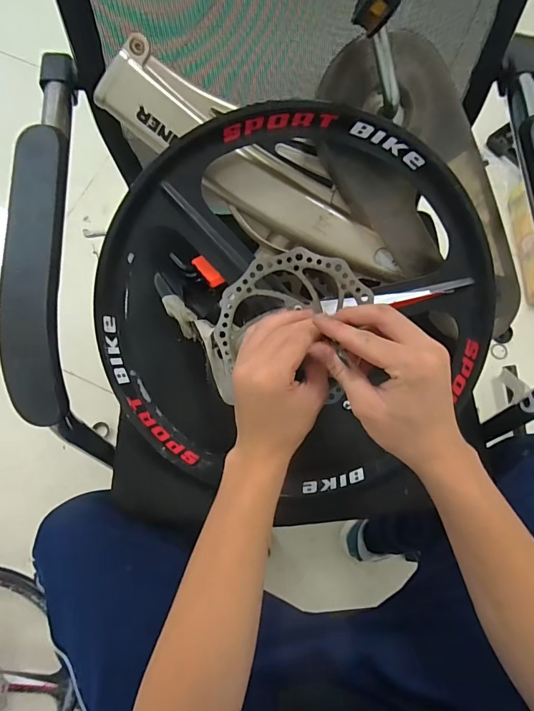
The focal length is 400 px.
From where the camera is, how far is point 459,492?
0.922 feet

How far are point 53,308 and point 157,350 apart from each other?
22.4 cm

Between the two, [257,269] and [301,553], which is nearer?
[257,269]

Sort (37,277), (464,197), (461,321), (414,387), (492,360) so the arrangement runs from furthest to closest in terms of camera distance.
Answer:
(492,360) → (461,321) → (464,197) → (37,277) → (414,387)

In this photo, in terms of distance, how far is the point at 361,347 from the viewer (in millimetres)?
288

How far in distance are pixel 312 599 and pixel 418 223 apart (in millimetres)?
777

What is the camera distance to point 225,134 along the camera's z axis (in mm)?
387

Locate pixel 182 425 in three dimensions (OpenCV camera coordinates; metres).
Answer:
(-0.116, 0.097, 0.551)

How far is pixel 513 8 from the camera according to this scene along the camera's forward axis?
40.1 cm

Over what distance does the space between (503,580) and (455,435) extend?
10.7 cm

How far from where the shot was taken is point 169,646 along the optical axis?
27.9 cm

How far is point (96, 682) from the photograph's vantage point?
1.244 feet

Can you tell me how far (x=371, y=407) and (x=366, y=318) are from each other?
0.216 ft

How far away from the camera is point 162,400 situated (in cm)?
57.0

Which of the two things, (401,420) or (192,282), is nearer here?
(401,420)

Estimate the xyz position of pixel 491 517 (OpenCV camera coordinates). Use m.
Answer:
(0.160, 0.116, 0.282)

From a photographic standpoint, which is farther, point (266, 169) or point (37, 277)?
point (266, 169)

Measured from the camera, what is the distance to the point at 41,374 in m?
0.346

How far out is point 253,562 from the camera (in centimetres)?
30.6

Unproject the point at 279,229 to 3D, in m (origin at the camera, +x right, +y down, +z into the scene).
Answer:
(0.014, -0.144, 0.469)

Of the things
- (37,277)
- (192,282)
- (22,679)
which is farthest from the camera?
(22,679)

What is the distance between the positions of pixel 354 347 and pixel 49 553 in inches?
15.87

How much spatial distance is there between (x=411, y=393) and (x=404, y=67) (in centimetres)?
33.2
